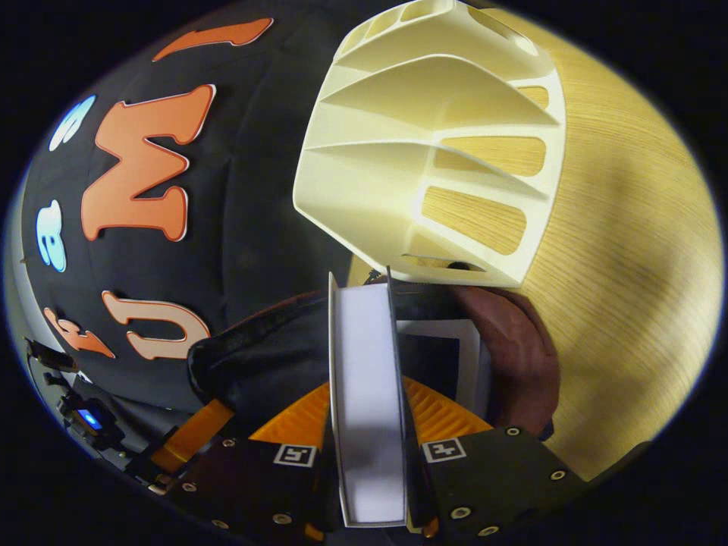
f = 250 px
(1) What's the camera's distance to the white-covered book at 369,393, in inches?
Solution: 4 in from the camera.
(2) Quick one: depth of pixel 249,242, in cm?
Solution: The camera is 46 cm from pixel 249,242.
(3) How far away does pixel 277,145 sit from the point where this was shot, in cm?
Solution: About 39 cm from the camera.
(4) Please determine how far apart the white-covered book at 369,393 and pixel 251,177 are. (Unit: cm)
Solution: Looks like 45 cm.
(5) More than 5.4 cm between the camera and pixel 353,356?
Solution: yes
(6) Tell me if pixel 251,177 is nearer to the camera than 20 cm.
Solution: no
